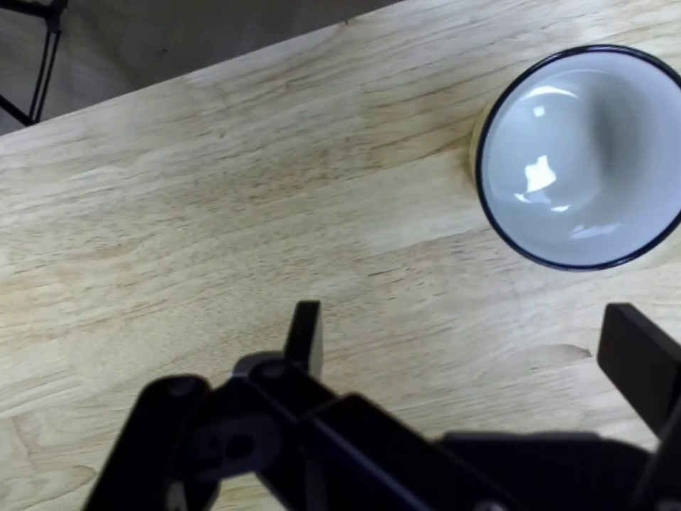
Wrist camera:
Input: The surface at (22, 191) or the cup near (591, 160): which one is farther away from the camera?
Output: The surface at (22, 191).
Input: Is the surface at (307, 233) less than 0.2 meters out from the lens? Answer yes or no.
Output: No.
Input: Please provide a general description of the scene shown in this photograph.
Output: The photograph looks down on a light-coloured wooden surface, with a rounded, open vessel that has a pale, glossy interior and a dark rim at the upper right. Dark gripper parts extend into the view along the lower edge and the right side. A darker floor and a thin black frame are visible in the upper left corner.
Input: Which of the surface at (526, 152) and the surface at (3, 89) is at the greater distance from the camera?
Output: The surface at (3, 89).
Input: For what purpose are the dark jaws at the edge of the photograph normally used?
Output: They are normally used to grasp and hold objects.
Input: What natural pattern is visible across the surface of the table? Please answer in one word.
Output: Grain
